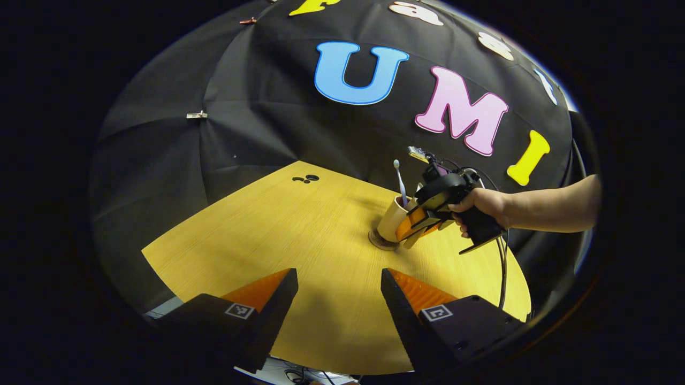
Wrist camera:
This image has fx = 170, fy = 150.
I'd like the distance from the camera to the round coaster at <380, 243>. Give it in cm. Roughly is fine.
40 centimeters
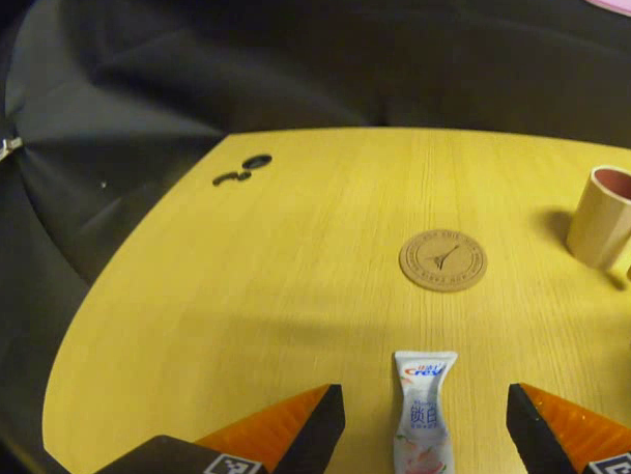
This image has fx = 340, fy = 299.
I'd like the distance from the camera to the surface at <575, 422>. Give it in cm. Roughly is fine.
8 centimeters
